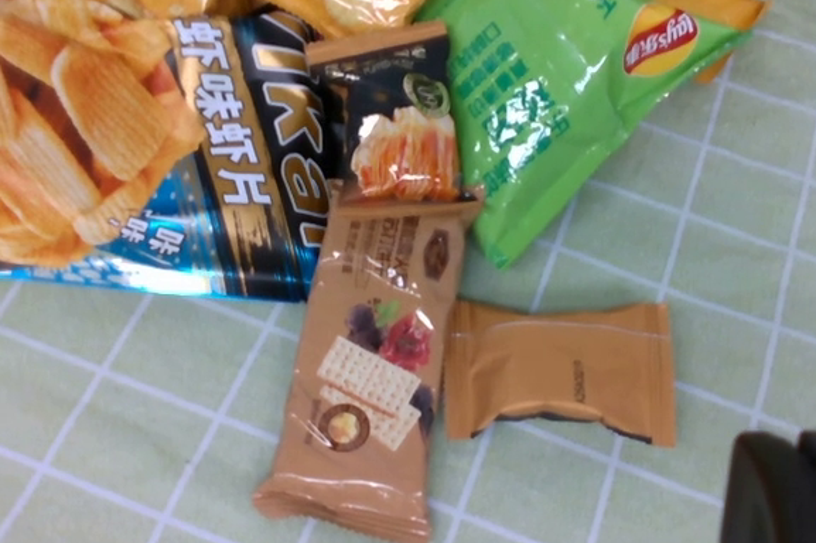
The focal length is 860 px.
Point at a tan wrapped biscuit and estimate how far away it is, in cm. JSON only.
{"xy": [559, 372], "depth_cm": 30.6}
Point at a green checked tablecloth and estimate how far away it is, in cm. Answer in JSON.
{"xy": [792, 333], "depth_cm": 34.8}
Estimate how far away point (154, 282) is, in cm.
31.7
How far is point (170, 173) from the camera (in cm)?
31.6
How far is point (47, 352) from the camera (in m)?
0.31
